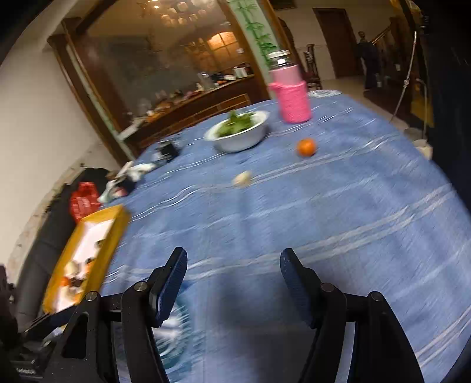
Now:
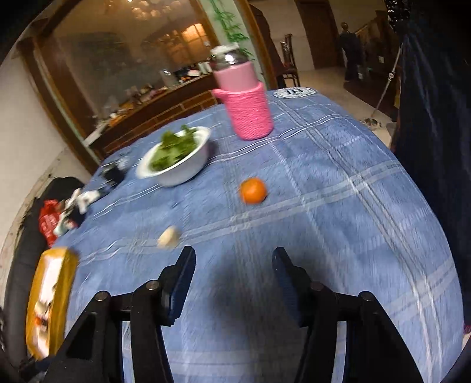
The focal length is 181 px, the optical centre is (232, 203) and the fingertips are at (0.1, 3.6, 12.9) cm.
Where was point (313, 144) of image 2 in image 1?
[343, 124]
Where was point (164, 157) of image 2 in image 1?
[228, 129]
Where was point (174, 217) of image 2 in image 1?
[244, 168]
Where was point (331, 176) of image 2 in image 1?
[357, 141]
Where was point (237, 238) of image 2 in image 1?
[299, 175]
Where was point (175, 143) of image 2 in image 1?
[237, 121]
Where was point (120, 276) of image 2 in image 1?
[191, 215]
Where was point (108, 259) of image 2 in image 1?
[175, 205]
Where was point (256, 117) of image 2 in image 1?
[300, 106]
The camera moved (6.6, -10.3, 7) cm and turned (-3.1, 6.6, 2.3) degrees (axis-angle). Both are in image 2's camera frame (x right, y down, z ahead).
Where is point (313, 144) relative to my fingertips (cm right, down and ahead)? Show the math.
Same point in image 1: (343, 124)
Lens distortion: too large to triangulate
Estimated depth ≈ 25.6 cm
Right of the camera ≈ 12.8 cm
Down from the camera ≈ -9.3 cm
Offset = (right, down, depth) − fingertips = (12.8, -9.3, 25.6) − (0.1, 3.6, 12.9) = (12.7, -12.9, 12.7) cm
Would the fingertips close on that exact spot? no
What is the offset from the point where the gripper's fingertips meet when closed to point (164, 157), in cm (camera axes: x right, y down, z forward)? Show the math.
Same point in image 1: (228, 129)
Lens distortion: too large to triangulate
Estimated depth ≈ 30.0 cm
Right of the camera ≈ -12.2 cm
Down from the camera ≈ -8.3 cm
Offset = (right, down, depth) − fingertips = (-12.2, -8.3, 30.0) − (0.1, 3.6, 12.9) = (-12.3, -11.9, 17.1) cm
Would the fingertips close on that exact spot? no
